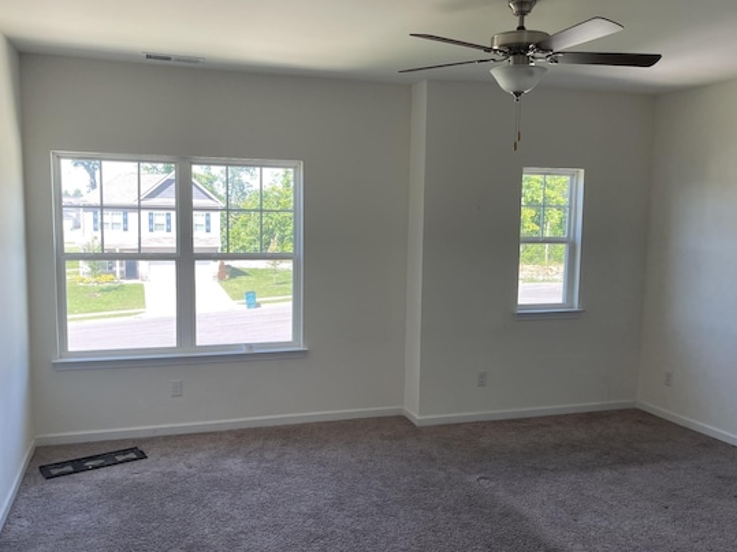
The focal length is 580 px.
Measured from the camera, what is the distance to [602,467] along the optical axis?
385 cm

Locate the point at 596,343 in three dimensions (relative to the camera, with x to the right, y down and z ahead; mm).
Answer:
(1938, 577, 5021)

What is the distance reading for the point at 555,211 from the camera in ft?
16.2

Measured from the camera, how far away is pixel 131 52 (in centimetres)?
366

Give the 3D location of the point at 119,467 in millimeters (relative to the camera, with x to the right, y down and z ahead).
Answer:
(-1578, 1218, 3622)

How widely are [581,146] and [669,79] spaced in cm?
76

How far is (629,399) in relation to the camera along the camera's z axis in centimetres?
518

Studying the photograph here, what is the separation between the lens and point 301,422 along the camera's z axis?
4.51 metres

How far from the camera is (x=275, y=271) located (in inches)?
177

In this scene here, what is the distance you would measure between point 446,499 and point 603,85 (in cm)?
330

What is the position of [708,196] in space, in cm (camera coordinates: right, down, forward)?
(259, -61, 454)

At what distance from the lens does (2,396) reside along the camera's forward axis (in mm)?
3019

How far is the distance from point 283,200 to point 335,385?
4.96 ft

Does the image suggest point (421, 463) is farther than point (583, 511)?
Yes

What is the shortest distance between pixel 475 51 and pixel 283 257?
199 centimetres

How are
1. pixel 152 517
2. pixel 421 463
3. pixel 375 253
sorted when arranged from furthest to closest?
pixel 375 253 → pixel 421 463 → pixel 152 517

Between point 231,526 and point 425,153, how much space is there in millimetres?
2882

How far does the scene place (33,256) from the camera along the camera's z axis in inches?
151

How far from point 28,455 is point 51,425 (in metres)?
0.33

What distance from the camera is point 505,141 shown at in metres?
4.60

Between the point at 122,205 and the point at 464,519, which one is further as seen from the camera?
the point at 122,205

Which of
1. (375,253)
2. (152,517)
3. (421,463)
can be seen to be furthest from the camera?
(375,253)

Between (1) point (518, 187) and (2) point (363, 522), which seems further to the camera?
(1) point (518, 187)
